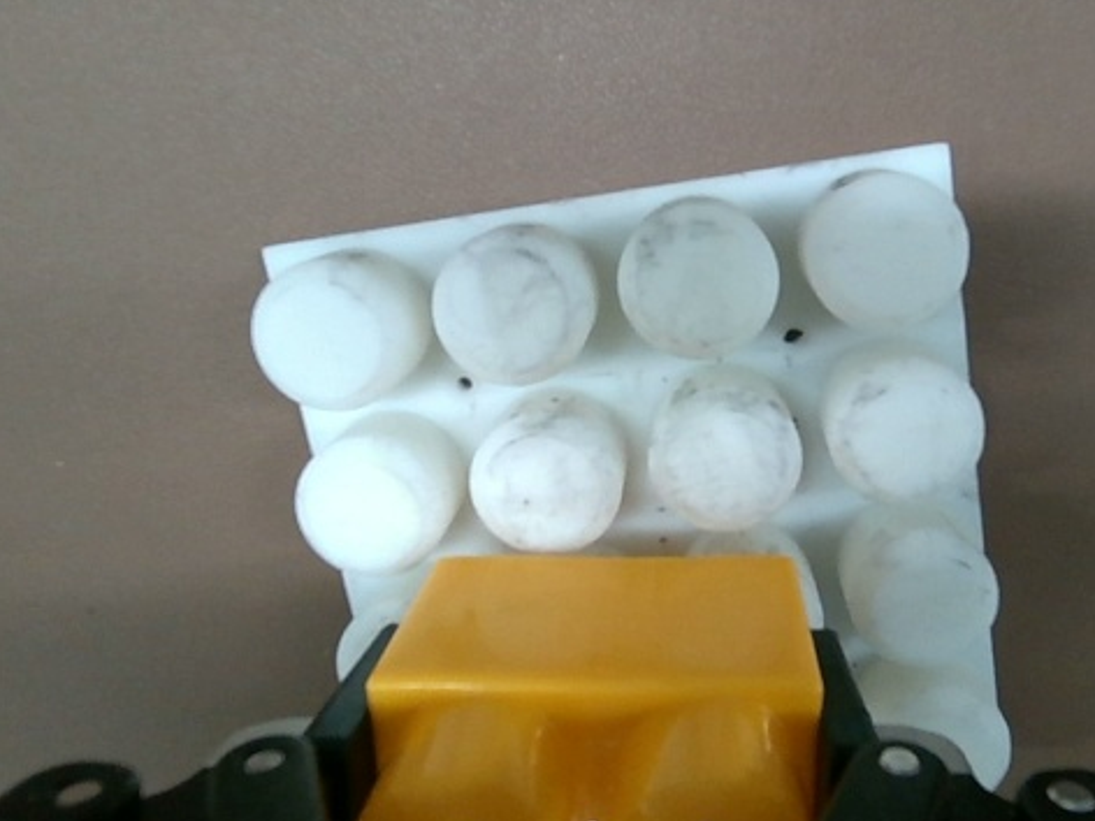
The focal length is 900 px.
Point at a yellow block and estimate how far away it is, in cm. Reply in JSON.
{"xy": [583, 713], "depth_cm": 12.0}
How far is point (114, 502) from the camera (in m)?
0.19
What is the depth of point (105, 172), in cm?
17.2
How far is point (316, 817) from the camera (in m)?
0.10
